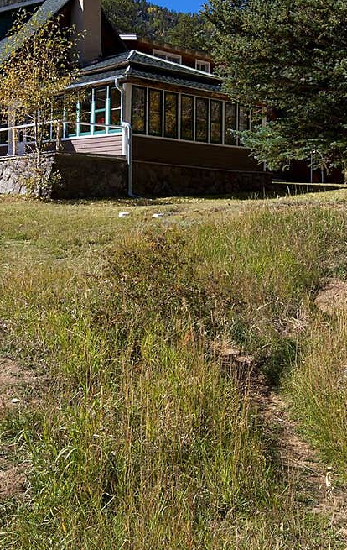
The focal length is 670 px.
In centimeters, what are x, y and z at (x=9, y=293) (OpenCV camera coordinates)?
(-178, 20, 708)

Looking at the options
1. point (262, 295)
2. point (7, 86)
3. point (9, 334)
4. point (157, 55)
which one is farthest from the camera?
point (157, 55)

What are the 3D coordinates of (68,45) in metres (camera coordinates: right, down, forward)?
(-3.85, -8.38, 23.70)

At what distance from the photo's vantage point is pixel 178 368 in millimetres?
4977

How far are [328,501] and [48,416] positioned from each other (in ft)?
6.04

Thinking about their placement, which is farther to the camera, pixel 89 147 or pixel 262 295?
pixel 89 147

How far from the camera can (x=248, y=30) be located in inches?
550

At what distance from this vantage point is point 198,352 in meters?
5.52

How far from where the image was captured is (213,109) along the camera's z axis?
25.3 meters

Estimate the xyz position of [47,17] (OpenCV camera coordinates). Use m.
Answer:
(-4.79, -9.79, 24.49)

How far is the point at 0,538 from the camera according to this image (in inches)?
138

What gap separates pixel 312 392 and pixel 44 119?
56.9 feet

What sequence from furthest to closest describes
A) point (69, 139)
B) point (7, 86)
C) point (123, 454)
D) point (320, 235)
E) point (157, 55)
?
point (157, 55)
point (69, 139)
point (7, 86)
point (320, 235)
point (123, 454)

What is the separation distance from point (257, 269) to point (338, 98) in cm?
747

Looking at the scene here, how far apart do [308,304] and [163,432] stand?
3453mm

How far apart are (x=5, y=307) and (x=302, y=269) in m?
3.44

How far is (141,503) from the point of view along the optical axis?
3.44 meters

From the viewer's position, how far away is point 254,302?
23.8ft

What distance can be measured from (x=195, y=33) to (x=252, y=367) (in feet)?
41.7

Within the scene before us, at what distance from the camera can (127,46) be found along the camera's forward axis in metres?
29.0

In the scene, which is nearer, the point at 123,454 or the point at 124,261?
the point at 123,454

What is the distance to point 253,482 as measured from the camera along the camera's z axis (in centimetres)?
414

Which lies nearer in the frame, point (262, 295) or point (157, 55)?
point (262, 295)
